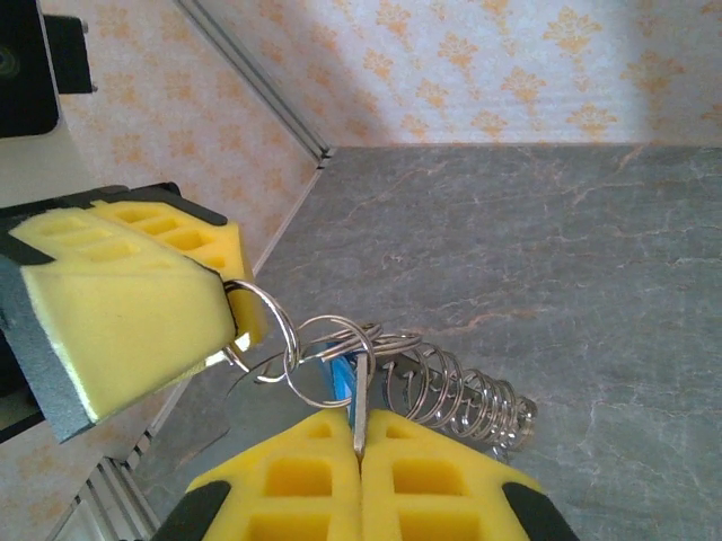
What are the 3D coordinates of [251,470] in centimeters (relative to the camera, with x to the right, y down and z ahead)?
(-1.8, 3.1, 6.7)

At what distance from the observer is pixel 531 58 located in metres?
0.515

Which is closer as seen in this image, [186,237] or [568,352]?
[186,237]

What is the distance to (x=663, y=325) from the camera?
0.415 m

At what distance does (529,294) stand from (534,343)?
0.060 meters

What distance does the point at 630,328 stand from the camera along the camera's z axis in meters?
0.429

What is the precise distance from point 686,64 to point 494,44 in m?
0.198

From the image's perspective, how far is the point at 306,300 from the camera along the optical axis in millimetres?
709

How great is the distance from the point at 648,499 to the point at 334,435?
396 mm

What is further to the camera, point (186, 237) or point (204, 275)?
point (186, 237)

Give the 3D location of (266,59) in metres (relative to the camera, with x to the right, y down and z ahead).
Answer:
(-0.179, -0.377, 0.795)

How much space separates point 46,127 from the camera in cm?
13.2

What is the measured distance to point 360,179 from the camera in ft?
2.642

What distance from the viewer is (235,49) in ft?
2.580

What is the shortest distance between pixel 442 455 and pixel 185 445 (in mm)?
722

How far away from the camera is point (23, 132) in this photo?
5.00 inches

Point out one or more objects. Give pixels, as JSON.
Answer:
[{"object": "keyring", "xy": [394, 365]}, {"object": "key", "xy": [342, 380]}]

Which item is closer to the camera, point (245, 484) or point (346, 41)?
point (245, 484)
